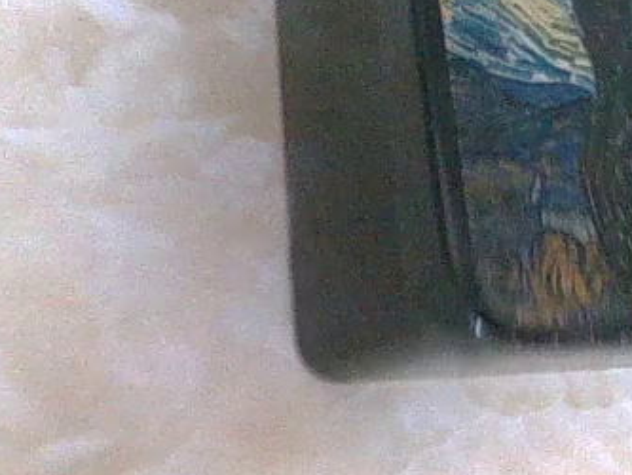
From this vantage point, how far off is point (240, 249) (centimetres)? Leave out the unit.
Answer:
20.6
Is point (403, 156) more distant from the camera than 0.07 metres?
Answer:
yes
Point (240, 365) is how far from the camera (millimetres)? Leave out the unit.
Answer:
197
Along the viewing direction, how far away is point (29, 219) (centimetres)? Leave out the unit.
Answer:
18.9
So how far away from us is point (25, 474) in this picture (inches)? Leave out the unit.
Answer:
6.8
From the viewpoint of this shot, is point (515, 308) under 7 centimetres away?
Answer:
no
